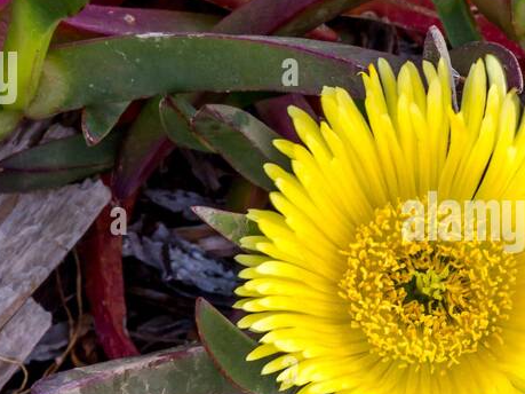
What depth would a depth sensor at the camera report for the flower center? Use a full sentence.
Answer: The estimated depth of the flower center from the camera is 34.8cm.
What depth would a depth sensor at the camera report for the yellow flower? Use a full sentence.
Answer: The estimated depth of the yellow flower from the camera is 35.0cm.
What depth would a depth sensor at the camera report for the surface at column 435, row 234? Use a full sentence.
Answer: The estimated depth of the surface at column 435, row 234 from the camera is 34.6cm.
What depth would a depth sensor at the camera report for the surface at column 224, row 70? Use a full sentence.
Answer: The estimated depth of the surface at column 224, row 70 from the camera is 35.1cm.
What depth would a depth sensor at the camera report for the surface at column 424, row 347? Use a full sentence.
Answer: The estimated depth of the surface at column 424, row 347 from the camera is 33.9cm.
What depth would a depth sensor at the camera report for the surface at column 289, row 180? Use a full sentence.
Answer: The estimated depth of the surface at column 289, row 180 from the camera is 32.8cm.
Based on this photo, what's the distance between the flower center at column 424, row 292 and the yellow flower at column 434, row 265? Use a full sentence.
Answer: The actual distance between the flower center at column 424, row 292 and the yellow flower at column 434, row 265 is close to 0.6cm.
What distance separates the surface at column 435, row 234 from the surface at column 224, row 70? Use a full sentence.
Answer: distance from the surface at column 435, row 234 to the surface at column 224, row 70 is roughly 5.4cm
